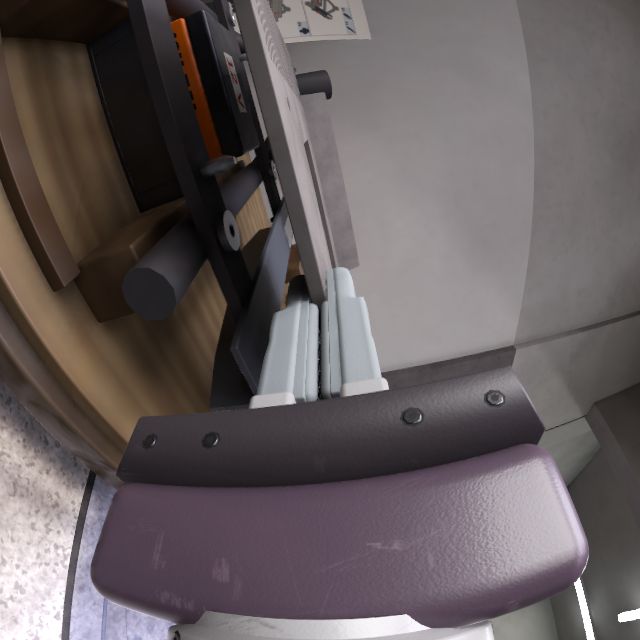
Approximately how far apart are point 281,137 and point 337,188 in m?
0.309

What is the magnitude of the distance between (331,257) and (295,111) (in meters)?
0.173

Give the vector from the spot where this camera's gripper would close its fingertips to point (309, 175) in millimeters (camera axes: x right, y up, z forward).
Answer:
(-8, 71, 16)

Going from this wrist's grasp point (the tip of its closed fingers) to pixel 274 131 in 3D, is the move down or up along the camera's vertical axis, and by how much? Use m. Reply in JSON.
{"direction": "up", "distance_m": 0.049}

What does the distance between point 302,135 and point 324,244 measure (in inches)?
2.94

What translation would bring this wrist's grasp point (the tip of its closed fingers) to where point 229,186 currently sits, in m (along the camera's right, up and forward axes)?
(-0.070, 0.089, 0.067)

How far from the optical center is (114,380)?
156 millimetres

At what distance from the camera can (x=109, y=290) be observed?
0.138 meters

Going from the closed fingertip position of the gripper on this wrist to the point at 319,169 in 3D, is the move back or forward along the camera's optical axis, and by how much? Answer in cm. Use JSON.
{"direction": "forward", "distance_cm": 20.3}

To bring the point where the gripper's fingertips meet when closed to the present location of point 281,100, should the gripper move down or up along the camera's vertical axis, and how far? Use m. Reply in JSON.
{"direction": "up", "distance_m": 0.067}

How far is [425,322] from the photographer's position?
0.899 meters

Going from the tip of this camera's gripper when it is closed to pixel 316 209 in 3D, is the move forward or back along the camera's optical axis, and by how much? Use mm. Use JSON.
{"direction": "forward", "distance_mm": 19}

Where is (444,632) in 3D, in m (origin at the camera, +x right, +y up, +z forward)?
(0.017, -0.044, 0.027)

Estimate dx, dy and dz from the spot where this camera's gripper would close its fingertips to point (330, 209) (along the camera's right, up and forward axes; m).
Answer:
(0.011, 0.128, 0.233)

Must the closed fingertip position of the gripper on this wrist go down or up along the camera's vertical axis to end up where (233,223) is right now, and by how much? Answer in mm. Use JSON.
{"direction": "up", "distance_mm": 41}

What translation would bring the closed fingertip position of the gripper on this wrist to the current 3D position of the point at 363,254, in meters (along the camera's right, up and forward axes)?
(0.105, 0.150, 0.619)

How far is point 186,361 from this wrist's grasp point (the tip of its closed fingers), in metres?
0.150

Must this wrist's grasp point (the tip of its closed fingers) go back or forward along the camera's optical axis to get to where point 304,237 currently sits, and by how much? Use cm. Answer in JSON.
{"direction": "back", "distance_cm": 4.3}

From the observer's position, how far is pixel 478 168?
63.3 centimetres

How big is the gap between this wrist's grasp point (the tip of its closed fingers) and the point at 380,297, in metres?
0.714
